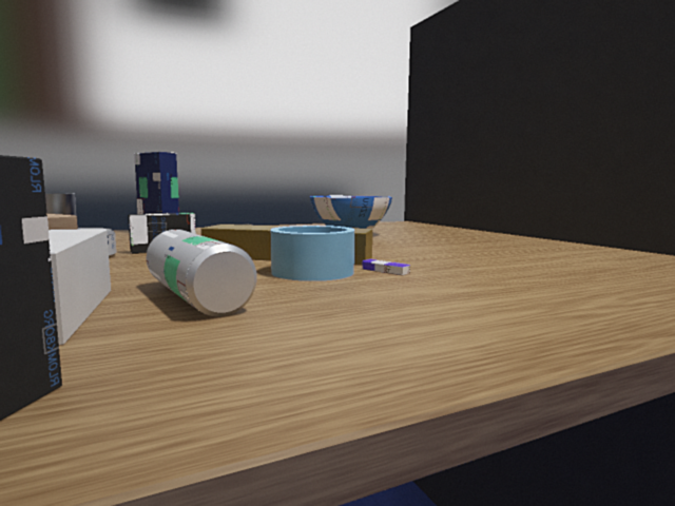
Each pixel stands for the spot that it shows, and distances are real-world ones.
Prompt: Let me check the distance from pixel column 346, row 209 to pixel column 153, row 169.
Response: ~14 inches

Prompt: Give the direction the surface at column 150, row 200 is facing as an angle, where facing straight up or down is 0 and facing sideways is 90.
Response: ~90 deg

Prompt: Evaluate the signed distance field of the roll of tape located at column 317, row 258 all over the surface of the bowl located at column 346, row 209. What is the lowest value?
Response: ~10 inches

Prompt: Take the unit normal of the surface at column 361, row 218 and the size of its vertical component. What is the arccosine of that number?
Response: ~54 deg

